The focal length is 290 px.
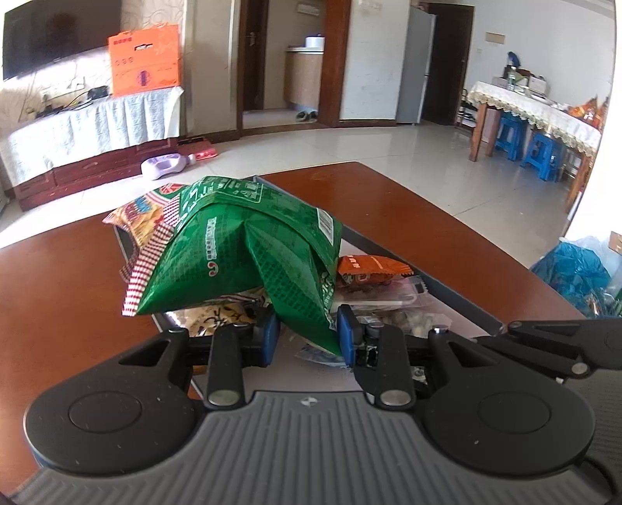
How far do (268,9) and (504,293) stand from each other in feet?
12.56

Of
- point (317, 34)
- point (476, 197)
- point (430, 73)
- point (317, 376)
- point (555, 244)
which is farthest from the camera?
point (430, 73)

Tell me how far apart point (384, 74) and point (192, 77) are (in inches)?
76.92

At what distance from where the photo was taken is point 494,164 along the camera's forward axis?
238.5 centimetres

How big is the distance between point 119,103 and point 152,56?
0.32 metres

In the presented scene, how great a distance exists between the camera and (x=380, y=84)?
2.67 meters

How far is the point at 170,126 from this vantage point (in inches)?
57.71

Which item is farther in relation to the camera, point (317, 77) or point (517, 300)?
point (317, 77)

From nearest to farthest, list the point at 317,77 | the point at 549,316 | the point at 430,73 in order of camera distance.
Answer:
1. the point at 549,316
2. the point at 317,77
3. the point at 430,73

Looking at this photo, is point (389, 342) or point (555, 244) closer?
point (389, 342)

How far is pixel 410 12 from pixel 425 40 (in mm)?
457

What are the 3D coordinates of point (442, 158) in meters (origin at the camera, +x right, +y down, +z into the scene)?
(1.111, -0.724, 2.210)

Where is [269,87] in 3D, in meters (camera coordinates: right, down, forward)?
(-0.529, -2.002, 3.309)

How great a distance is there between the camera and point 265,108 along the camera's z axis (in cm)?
343.6

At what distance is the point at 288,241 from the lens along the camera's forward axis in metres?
0.12

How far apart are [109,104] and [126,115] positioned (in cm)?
13.6

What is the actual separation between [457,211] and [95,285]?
1.59m

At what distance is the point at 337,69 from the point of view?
234.7 cm

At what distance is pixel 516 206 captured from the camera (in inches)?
63.40

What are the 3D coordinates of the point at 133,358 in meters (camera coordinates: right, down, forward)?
(-0.054, 0.035, 0.071)

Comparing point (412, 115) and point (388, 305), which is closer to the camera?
point (388, 305)

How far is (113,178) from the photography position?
145.6 centimetres

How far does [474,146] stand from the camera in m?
2.24
